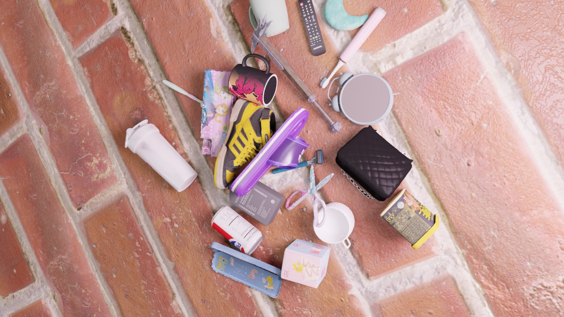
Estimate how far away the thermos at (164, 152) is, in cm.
112.1
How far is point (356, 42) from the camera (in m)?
0.942
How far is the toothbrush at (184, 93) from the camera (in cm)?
112.2
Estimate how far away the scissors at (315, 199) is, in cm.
98.4
